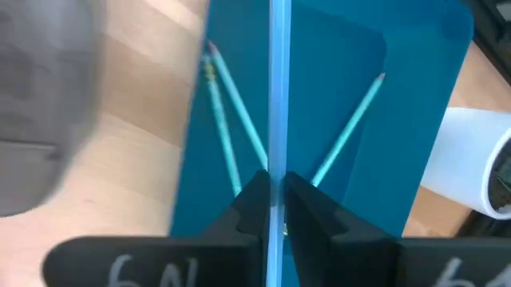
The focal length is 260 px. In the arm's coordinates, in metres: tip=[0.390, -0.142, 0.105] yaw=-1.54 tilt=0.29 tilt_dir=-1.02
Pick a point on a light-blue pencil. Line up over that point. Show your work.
Light-blue pencil: pixel (219, 112)
Spot straight below the gripper: (231, 135)
Error right in the picture: about -0.010 m
Error up in the picture: about 0.020 m
Picture right, in the arm's axes = (cos(yaw), sin(yaw)) = (cos(-1.54), sin(-1.54)) = (0.031, -1.000)
Picture up, in the arm's axes = (-sin(yaw), cos(yaw)) = (1.000, 0.031)
Move = error right * picture right + error up * picture up = -0.010 * (0.031, -1.000) + 0.020 * (1.000, 0.031) = (0.020, 0.011) m
Target = tip + move = (0.390, -0.142) + (0.020, 0.011) = (0.410, -0.131) m
Length of the move = sqrt(0.020^2 + 0.011^2) = 0.023 m
Lined up before the move (within 0.02 m)? 0.023 >= 0.02, so no
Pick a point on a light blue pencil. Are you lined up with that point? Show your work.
Light blue pencil: pixel (371, 92)
Spot straight below the gripper: (231, 135)
Error right in the picture: about 0.134 m
Error up in the picture: about 0.035 m
Picture right, in the arm's axes = (cos(yaw), sin(yaw)) = (cos(-1.54), sin(-1.54)) = (0.031, -1.000)
Picture up, in the arm's axes = (-sin(yaw), cos(yaw)) = (1.000, 0.031)
Move = error right * picture right + error up * picture up = 0.134 * (0.031, -1.000) + 0.035 * (1.000, 0.031) = (0.039, -0.133) m
Target = tip + move = (0.390, -0.142) + (0.039, -0.133) = (0.429, -0.275) m
Length of the move = sqrt(0.039^2 + (-0.133)^2) = 0.139 m
Lined up (within 0.02 m)? 0.139 >= 0.02, so no
